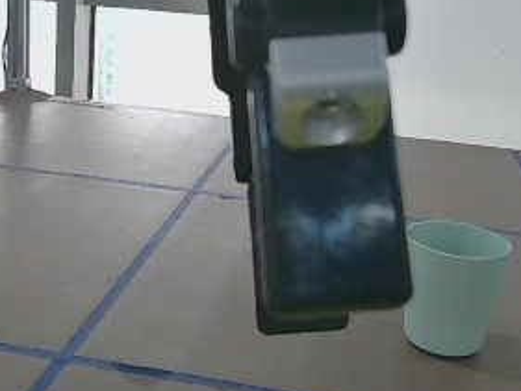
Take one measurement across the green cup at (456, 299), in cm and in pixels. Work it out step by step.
Actual size ≈ 10.1 cm
Endpoints: (454, 357), (460, 223)
Size in the image = √((460 - 454)² + (357 - 223)²) = 134 px
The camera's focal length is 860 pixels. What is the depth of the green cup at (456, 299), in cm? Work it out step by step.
Depth = focal length · actual size / size in the image = 860 · 10.1 / 134 = 64.8 cm
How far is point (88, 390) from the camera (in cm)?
55.7
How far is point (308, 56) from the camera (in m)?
0.11
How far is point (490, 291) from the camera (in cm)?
62.0
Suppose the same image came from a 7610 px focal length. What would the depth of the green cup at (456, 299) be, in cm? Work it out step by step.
Depth = focal length · actual size / size in the image = 7610 · 10.1 / 134 = 573.6 cm
